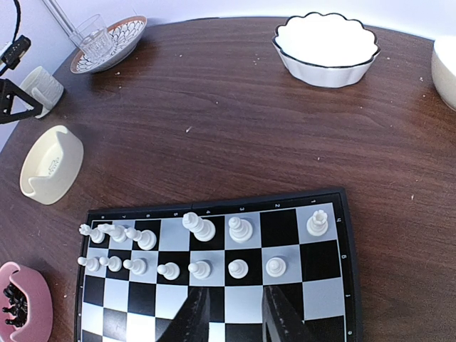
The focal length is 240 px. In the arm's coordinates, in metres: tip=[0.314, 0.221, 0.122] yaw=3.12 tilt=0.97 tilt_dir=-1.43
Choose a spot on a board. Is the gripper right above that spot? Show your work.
Board: at (124, 306)
Going straight down, the gripper lands at: (266, 297)
Offset right in the picture ≈ -0.132 m
Offset up in the picture ≈ -0.014 m
Picture right, in the arm's axes = (cos(yaw), sin(yaw)) = (cos(3.12), sin(3.12)) = (-1.000, 0.022)
Picture up, in the arm's axes = (-sin(yaw), cos(yaw)) = (-0.022, -1.000)
Move = offset right * picture right + offset up * picture up = -0.132 * (-1.000, 0.022) + (-0.014) * (-0.022, -1.000) = (0.132, 0.011) m
Goal = tip + move = (0.314, 0.221) + (0.132, 0.011) = (0.446, 0.232) m
Distance to move = sqrt(0.132^2 + 0.011^2) = 0.132 m
Lined up (within 0.02 m)? 0.132 >= 0.02, so no
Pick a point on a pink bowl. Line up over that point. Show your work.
Pink bowl: at (40, 298)
Going straight down, the gripper lands at: (266, 297)
Offset right in the picture ≈ -0.271 m
Offset up in the picture ≈ -0.031 m
Picture right, in the arm's axes = (cos(yaw), sin(yaw)) = (cos(3.12), sin(3.12)) = (-1.000, 0.022)
Picture up, in the arm's axes = (-sin(yaw), cos(yaw)) = (-0.022, -1.000)
Move = offset right * picture right + offset up * picture up = -0.271 * (-1.000, 0.022) + (-0.031) * (-0.022, -1.000) = (0.272, 0.025) m
Goal = tip + move = (0.314, 0.221) + (0.272, 0.025) = (0.586, 0.246) m
Distance to move = sqrt(0.272^2 + 0.025^2) = 0.273 m
Lined up before the move (within 0.02 m)? 0.273 >= 0.02, so no
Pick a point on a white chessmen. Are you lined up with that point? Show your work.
White chessmen: at (203, 228)
Going straight down, the gripper lands at: (266, 297)
Offset right in the picture ≈ -0.046 m
Offset up in the picture ≈ 0.059 m
Picture right, in the arm's axes = (cos(yaw), sin(yaw)) = (cos(3.12), sin(3.12)) = (-1.000, 0.022)
Picture up, in the arm's axes = (-sin(yaw), cos(yaw)) = (-0.022, -1.000)
Move = offset right * picture right + offset up * picture up = -0.046 * (-1.000, 0.022) + 0.059 * (-0.022, -1.000) = (0.045, -0.060) m
Goal = tip + move = (0.314, 0.221) + (0.045, -0.060) = (0.359, 0.161) m
Distance to move = sqrt(0.045^2 + (-0.060)^2) = 0.075 m
Lined up (within 0.02 m)? 0.075 >= 0.02, so no
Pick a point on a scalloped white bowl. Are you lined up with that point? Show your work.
Scalloped white bowl: at (328, 50)
Going straight down, the gripper lands at: (266, 297)
Offset right in the picture ≈ 0.122 m
Offset up in the picture ≈ 0.298 m
Picture right, in the arm's axes = (cos(yaw), sin(yaw)) = (cos(3.12), sin(3.12)) = (-1.000, 0.022)
Picture up, in the arm's axes = (-sin(yaw), cos(yaw)) = (-0.022, -1.000)
Move = offset right * picture right + offset up * picture up = 0.122 * (-1.000, 0.022) + 0.298 * (-0.022, -1.000) = (-0.129, -0.295) m
Goal = tip + move = (0.314, 0.221) + (-0.129, -0.295) = (0.185, -0.074) m
Distance to move = sqrt((-0.129)^2 + (-0.295)^2) = 0.322 m
Lined up (within 0.02 m)? 0.322 >= 0.02, so no
